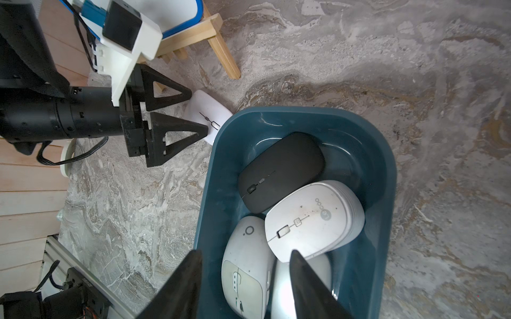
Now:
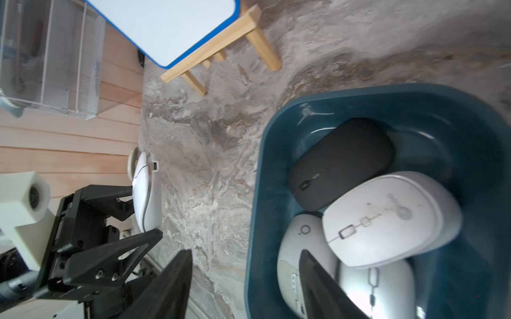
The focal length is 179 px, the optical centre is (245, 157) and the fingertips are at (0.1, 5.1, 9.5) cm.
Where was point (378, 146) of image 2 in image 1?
[312, 157]
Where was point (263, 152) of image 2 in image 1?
[215, 154]
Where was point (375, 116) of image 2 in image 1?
[312, 132]
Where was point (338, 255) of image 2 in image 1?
[275, 253]
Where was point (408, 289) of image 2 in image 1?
[326, 278]
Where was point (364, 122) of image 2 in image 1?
[304, 136]
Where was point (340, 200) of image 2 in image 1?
[280, 203]
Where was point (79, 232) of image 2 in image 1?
out of view
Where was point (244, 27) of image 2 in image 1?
[206, 32]
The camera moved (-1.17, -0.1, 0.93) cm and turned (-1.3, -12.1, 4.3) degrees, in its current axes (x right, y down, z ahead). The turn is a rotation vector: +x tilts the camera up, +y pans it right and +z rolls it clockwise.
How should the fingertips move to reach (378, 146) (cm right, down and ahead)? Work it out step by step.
In image 1: (312, 157)
Lens distortion: small
Without the rotation = (312, 157) rotated by (1.3, 12.1, -4.3) degrees = (359, 146)
Shift in x = 359 - 378 = -19 px
Pixels from centre = 359 - 245 = 114 px
Depth = (focal length * move right - pixels from centre * move ahead) / shift = (179 * (-1.17) - 114 * 0.93) / (-19) = (-209.43 - 106.02) / (-19) = -315.45 / (-19) = 16.6 cm
Right of the camera = (x - centre x) * depth / focal length = (378 - 245) * 16.6 / 179 = 12.3 cm
Down from the camera = (y - centre y) * depth / focal length = (146 - 157) * 16.6 / 179 = -1.0 cm
Offset = (right, down, depth) - fingertips = (12.3, -1.0, 16.6) - (0.1, 5.1, 9.5) = (12.2, -6.1, 7.1) cm
Between the fingers? no
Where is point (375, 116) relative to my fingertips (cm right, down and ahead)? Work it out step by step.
In image 1: (312, 132)
Lens distortion: small
Without the rotation = (312, 132) rotated by (1.3, 12.1, -4.3) degrees = (357, 118)
Shift in x = 357 - 375 = -18 px
Pixels from centre = 357 - 245 = 112 px
Depth = (focal length * move right - pixels from centre * move ahead) / shift = (179 * (-1.17) - 112 * 0.93) / (-18) = (-209.43 - 104.16) / (-18) = -313.59 / (-18) = 17.4 cm
Right of the camera: about 12.8 cm
Down from the camera: about -3.8 cm
Offset = (right, down, depth) - fingertips = (12.8, -3.8, 17.4) - (0.1, 5.1, 9.5) = (12.7, -8.9, 7.9) cm
Between the fingers? no
